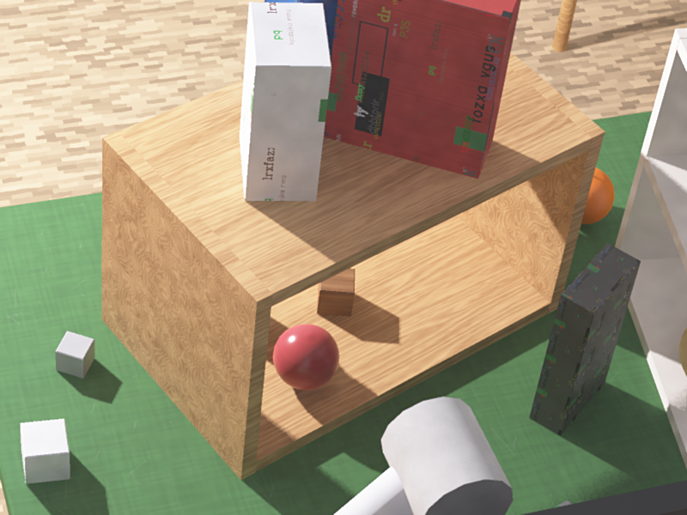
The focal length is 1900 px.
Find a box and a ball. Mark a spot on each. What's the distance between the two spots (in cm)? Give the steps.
Box: at (584, 338), depth ≈ 182.3 cm
Ball: at (306, 356), depth ≈ 187.0 cm
Gap in the image plane ≈ 26.9 cm
Depth gap = 187.0 - 182.3 = 4.7 cm
Total distance = sqrt(gap in the image plane^2 + depth gap^2) = sqrt(26.9^2 + 4.7^2) = 27.3 cm
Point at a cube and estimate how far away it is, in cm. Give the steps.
Pixel: (45, 451)
Edges: (42, 421), (48, 480)
Size in the image = sqrt((48 - 42)^2 + (480 - 421)^2) = 59 px
True size ≈ 5.7 cm
Depth = focal length * true size / size in the image = 1900 * 5.7 / 59 = 183.6 cm
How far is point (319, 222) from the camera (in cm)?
174.5
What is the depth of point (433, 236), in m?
2.088
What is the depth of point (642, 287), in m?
2.068
